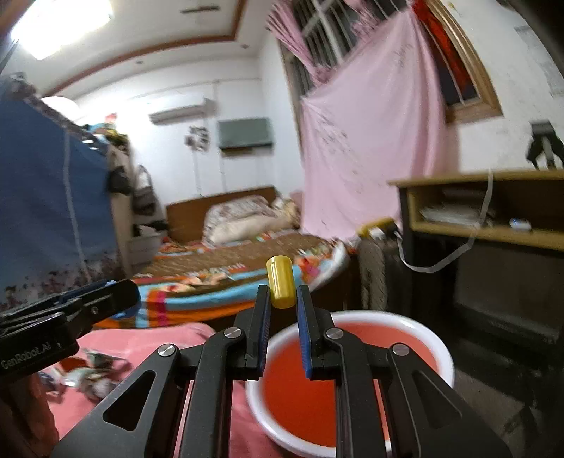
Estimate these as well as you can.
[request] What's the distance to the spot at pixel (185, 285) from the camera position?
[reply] That's 785mm.
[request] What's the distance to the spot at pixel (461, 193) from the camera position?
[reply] That's 474mm.
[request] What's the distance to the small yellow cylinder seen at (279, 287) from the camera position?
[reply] That's 116mm.
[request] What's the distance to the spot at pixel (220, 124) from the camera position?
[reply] That's 2480mm.
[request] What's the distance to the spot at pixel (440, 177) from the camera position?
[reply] That's 403mm.
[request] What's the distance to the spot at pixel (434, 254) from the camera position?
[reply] That's 618mm.
